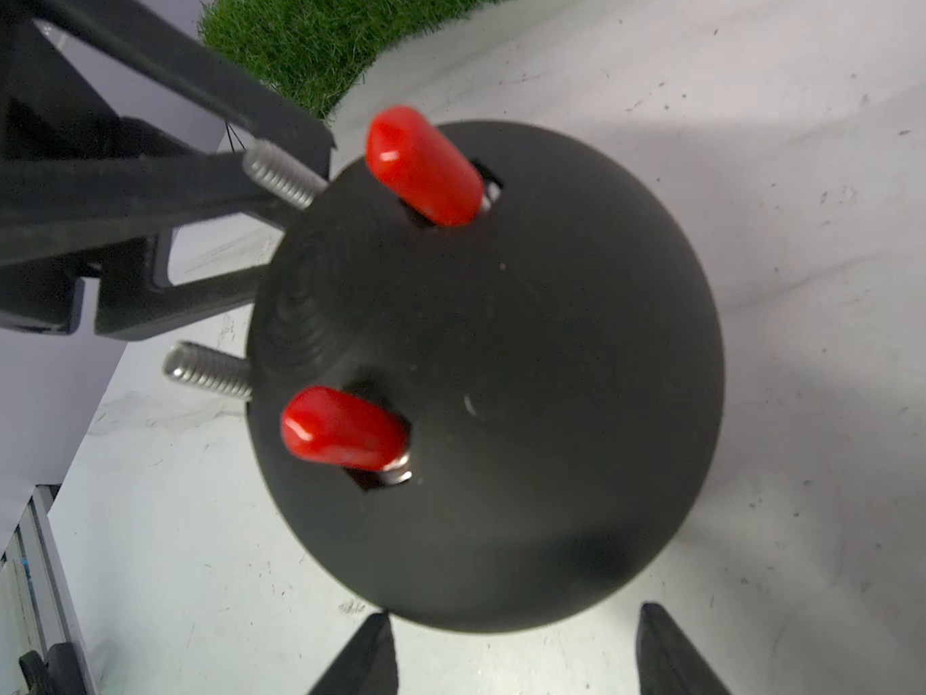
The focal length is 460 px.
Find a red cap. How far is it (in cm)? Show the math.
Position in the image: (418, 164)
Opposite edges: (399, 196), (449, 141)
Apparent span = sqrt((449 - 399)^2 + (196 - 141)^2) = 74 px
True span: about 1.2 cm
Depth = focal length * true span / apparent span = 460 * 1.2 / 74 = 7.5 cm
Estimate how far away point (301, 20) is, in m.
0.306
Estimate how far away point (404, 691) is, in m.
0.186
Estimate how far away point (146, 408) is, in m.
0.386
